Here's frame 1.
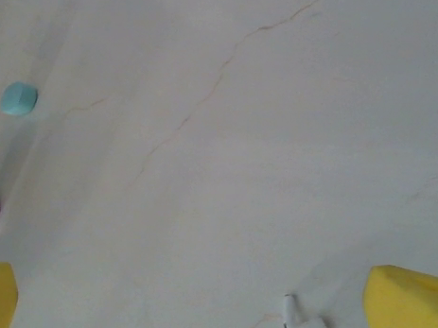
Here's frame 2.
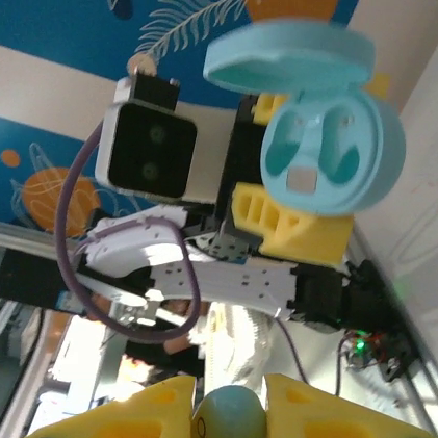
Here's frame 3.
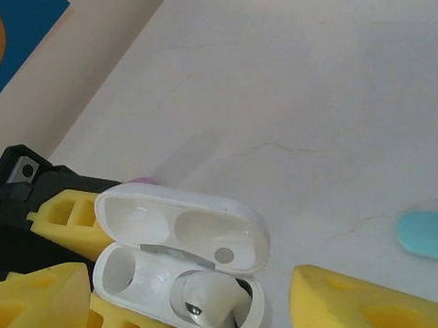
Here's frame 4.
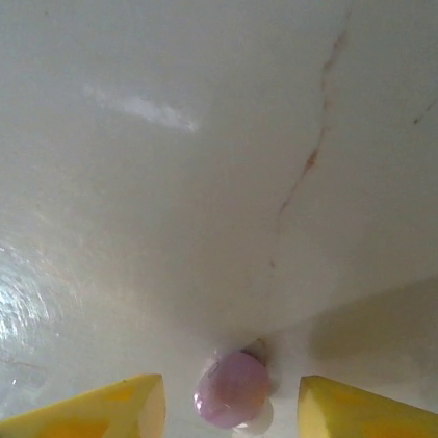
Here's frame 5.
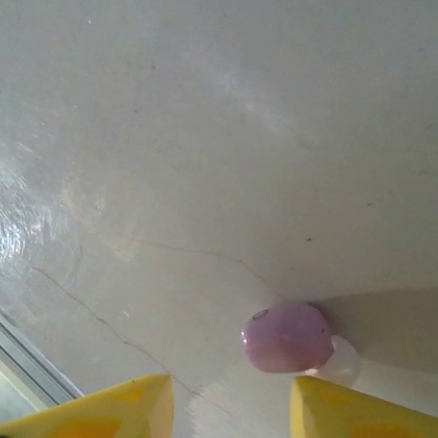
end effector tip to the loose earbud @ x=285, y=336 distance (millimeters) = 18
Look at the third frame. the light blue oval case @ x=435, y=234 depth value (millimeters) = 337
